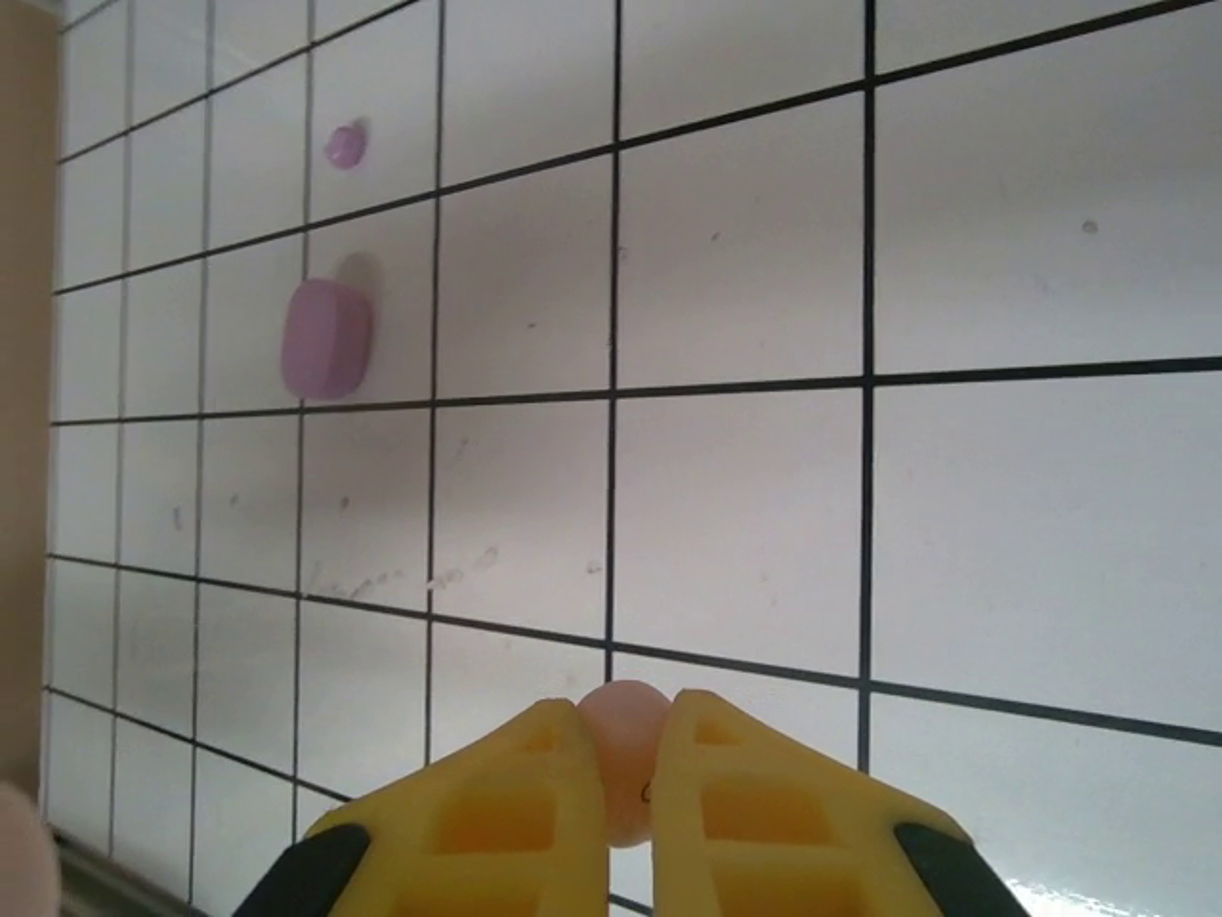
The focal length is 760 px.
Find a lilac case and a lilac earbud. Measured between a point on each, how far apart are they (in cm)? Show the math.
Lilac case: pixel (325, 339), depth ≈ 36.2 cm
Lilac earbud: pixel (346, 146), depth ≈ 37.9 cm
Difference in the image plane ≈ 10.1 cm
Depth difference = 37.9 - 36.2 = 1.7 cm
Distance = √(difference in the image plane² + depth difference²) = √(10.1² + 1.7²) = 10.2 cm
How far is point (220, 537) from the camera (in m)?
0.45
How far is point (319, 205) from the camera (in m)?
0.40
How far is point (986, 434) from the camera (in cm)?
23.0
